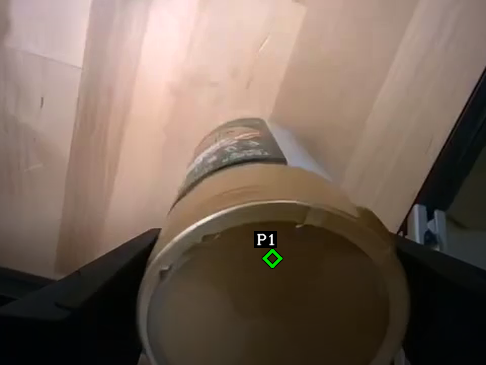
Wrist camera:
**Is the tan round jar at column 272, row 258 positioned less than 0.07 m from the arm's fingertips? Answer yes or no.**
Yes

